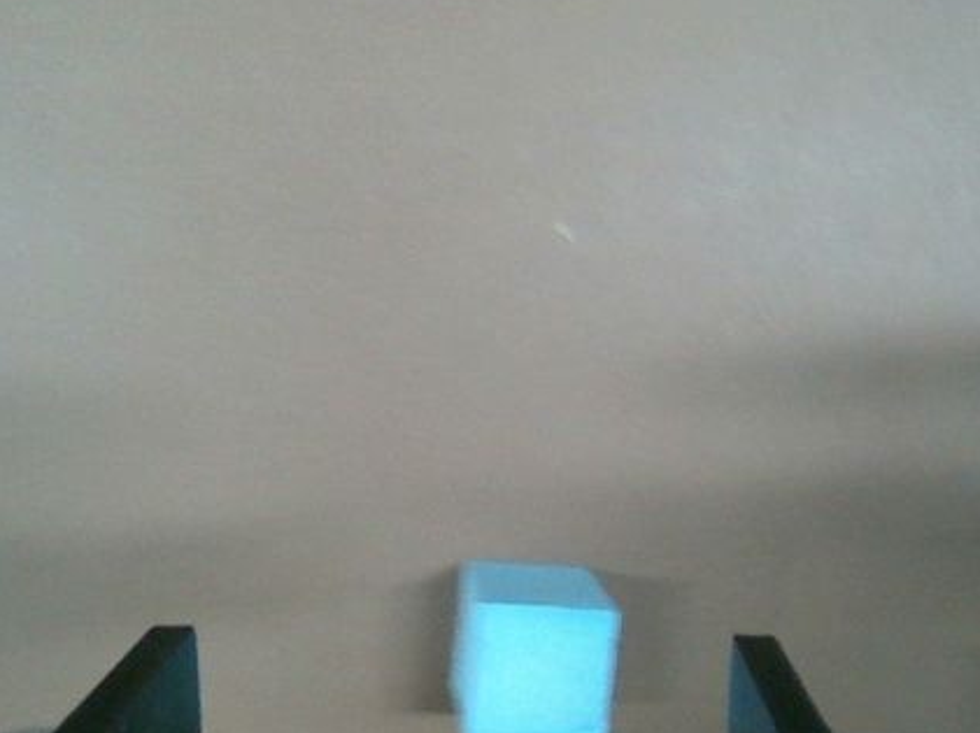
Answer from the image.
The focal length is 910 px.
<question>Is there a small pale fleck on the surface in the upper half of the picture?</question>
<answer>Yes, there is a small pale fleck on the surface there.</answer>
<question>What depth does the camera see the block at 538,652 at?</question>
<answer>0.361 m</answer>
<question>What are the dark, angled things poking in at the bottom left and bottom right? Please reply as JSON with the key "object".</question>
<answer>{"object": "gripper fingers"}</answer>
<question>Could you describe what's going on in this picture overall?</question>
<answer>A light blue block sits on a plain grayish-beige surface, near the bottom of the view. Two dark gripper fingers reach in from the bottom edge, one on each side of the block. The rest of the surface is mostly bare, with soft shadows and a small pale mark.</answer>
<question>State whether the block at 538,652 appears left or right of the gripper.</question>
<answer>right</answer>
